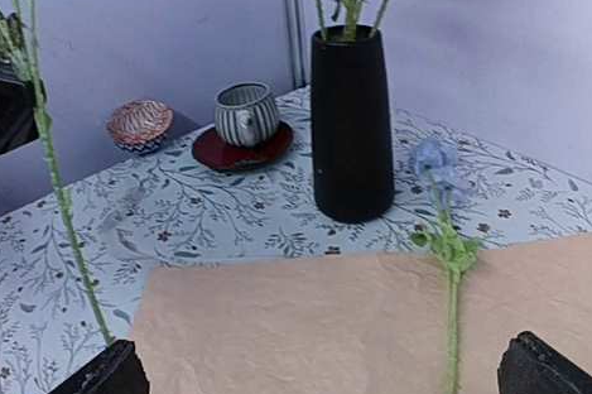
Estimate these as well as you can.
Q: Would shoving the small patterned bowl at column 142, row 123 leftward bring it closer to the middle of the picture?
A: no
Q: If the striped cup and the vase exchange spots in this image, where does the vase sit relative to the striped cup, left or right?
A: left
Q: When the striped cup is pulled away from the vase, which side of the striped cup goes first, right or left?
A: left
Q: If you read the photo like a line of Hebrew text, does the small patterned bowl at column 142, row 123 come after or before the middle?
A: after
